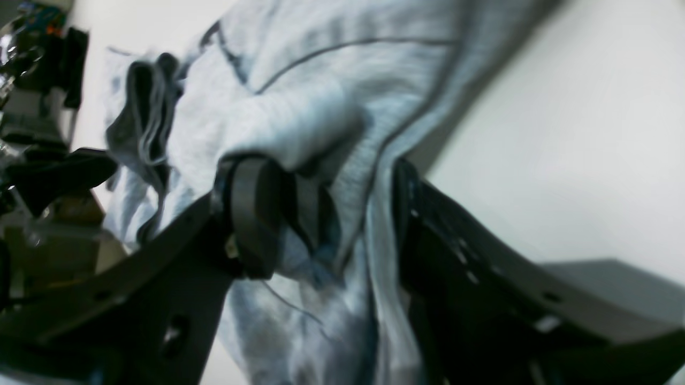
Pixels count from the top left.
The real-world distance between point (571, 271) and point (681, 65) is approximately 3 inches.
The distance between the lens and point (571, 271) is 4 inches.
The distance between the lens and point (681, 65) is 3 inches.
